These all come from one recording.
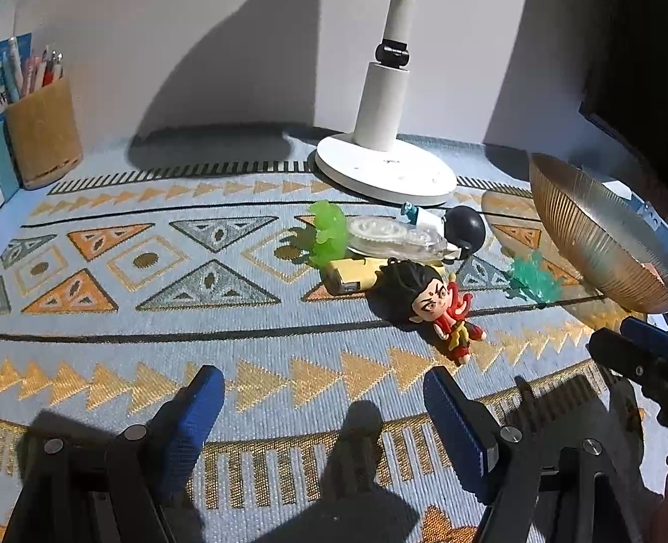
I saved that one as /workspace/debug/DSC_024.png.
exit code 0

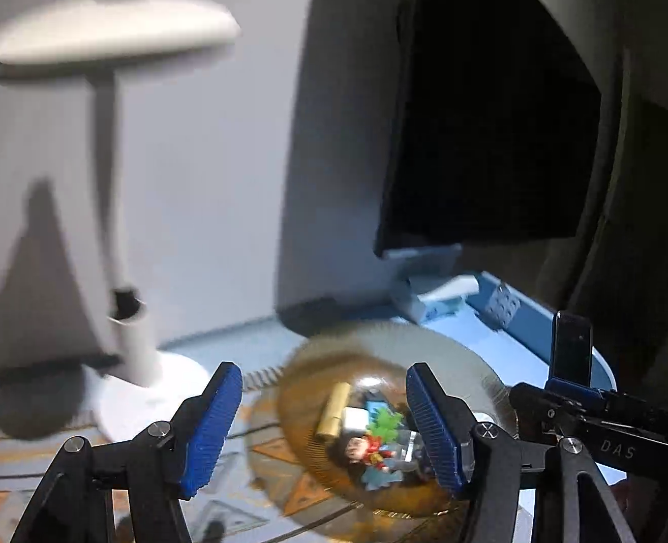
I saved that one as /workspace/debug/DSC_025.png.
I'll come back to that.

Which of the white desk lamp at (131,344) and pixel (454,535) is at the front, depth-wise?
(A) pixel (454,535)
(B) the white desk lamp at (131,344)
A

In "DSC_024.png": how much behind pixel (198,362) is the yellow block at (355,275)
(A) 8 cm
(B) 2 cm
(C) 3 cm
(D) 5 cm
D

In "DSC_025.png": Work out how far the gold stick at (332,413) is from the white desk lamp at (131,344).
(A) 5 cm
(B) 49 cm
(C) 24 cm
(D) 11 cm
C

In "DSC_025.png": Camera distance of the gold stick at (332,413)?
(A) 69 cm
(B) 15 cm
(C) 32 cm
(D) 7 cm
C

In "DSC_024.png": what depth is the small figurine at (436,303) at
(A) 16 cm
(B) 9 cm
A

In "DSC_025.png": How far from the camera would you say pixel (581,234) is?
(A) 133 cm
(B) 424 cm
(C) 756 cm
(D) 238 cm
A

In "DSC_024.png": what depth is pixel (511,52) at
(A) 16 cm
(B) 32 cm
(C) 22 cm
B

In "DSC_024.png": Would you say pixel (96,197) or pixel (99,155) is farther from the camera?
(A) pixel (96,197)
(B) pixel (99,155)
B

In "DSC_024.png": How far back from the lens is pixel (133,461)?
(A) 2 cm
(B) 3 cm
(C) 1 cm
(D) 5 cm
D

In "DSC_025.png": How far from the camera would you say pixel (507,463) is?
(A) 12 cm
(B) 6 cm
B

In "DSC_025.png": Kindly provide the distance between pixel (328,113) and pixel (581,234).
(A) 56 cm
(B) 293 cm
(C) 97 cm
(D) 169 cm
D

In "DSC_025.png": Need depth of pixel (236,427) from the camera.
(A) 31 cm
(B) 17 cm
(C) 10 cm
A

